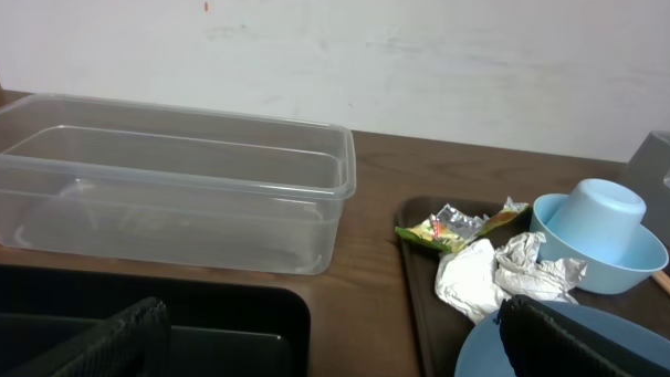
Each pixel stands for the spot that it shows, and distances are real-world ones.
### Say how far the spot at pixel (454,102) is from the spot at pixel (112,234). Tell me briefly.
513 millimetres or so.

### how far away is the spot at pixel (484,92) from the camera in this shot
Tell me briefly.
Approximately 578 millimetres.

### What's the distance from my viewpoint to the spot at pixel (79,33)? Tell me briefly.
It's about 543 millimetres away.

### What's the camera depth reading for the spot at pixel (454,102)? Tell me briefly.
About 588 millimetres from the camera.

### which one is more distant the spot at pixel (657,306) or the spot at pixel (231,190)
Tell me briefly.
The spot at pixel (657,306) lies farther out.

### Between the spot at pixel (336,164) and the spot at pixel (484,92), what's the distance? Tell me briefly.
I'd say 345 millimetres.

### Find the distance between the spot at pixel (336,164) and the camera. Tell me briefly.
About 366 millimetres.

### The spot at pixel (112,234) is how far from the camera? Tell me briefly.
It's about 296 millimetres away.

